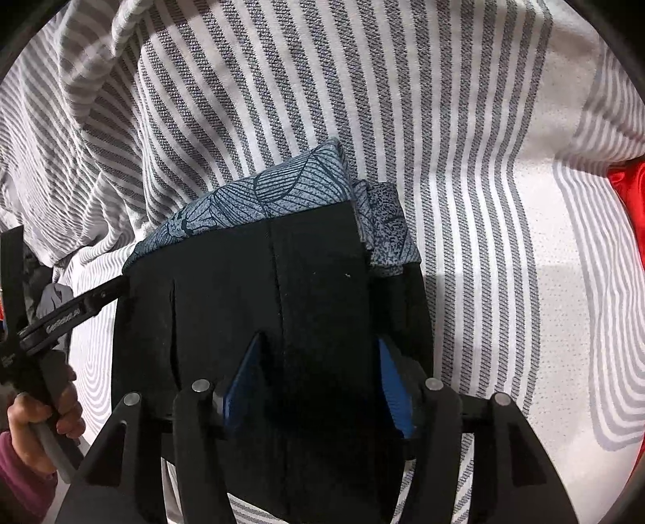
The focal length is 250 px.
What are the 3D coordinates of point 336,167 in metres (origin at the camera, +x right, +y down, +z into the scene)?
(0.008, -0.051, 0.111)

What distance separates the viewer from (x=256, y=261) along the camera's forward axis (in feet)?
0.416

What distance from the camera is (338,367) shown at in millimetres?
100

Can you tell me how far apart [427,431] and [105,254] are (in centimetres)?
43.3

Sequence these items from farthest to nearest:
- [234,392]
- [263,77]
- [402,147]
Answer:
[402,147]
[263,77]
[234,392]

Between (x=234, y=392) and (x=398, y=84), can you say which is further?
(x=398, y=84)

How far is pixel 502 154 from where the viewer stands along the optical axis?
0.143 metres

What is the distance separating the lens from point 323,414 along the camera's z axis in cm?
9.6

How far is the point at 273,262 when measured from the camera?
123 mm

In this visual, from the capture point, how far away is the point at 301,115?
13.1 centimetres

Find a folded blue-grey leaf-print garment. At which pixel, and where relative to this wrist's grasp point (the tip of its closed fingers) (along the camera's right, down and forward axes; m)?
[290,189], offset (-0.015, -0.079, -0.011)

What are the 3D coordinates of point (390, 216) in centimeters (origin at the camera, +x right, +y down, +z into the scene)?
(3.8, -3.1, 12.7)

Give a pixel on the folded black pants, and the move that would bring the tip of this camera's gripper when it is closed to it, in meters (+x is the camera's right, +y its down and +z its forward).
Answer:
[282,282], offset (-0.019, -0.033, -0.010)

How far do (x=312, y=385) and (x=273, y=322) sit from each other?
35 millimetres

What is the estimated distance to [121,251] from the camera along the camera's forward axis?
0.880 feet

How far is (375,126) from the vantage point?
0.134 m

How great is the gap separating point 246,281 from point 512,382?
187 mm

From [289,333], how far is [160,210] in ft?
0.600

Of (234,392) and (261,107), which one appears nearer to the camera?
(234,392)
